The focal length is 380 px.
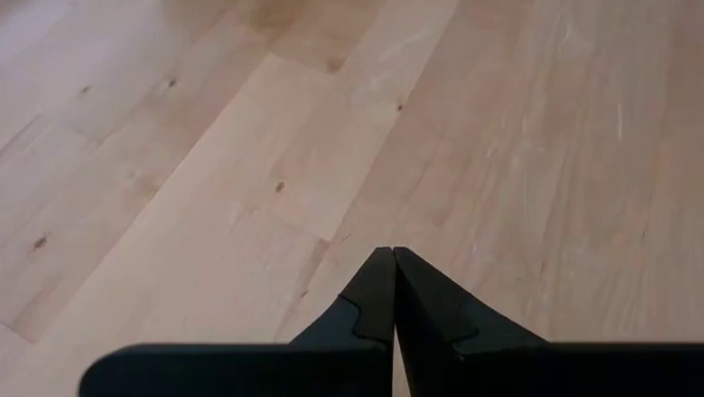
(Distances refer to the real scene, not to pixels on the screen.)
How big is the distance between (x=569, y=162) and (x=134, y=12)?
11.46 inches

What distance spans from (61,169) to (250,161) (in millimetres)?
100

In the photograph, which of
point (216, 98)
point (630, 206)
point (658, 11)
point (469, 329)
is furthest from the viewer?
point (658, 11)

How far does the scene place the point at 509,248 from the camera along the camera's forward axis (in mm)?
183

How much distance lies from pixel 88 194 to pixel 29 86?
0.093 meters

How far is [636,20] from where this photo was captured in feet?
0.858

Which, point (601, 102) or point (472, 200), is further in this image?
point (601, 102)

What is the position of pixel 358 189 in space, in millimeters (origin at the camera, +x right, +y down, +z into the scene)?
(3, -4, 196)

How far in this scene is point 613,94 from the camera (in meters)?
0.230

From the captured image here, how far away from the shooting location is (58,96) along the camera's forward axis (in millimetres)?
222

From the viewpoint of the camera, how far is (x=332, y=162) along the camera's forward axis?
0.667ft

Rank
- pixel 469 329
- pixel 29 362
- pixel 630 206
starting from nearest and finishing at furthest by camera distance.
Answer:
pixel 469 329
pixel 29 362
pixel 630 206

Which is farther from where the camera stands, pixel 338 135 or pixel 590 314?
pixel 338 135

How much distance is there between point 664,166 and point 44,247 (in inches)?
12.72

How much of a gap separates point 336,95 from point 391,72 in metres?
0.039

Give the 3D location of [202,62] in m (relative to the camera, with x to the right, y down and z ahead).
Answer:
(-0.093, -0.084, 0.236)

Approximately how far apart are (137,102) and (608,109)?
277mm

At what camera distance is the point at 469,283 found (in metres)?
0.175

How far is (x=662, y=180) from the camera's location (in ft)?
0.665

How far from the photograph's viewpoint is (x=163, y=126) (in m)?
0.213

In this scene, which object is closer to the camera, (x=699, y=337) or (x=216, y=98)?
(x=699, y=337)

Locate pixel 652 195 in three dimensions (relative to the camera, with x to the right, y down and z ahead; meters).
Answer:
(0.158, -0.001, 0.198)

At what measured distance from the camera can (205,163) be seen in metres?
0.202
